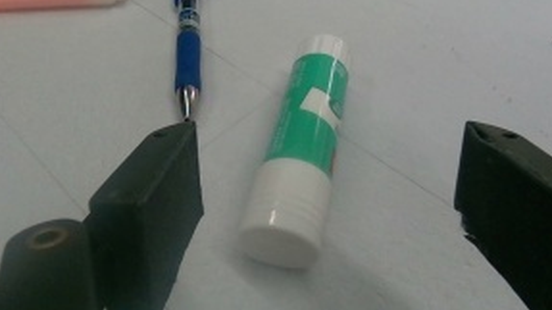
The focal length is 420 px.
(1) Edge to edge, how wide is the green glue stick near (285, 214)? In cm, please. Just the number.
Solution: 2.2
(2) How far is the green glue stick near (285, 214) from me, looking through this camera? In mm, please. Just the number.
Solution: 122
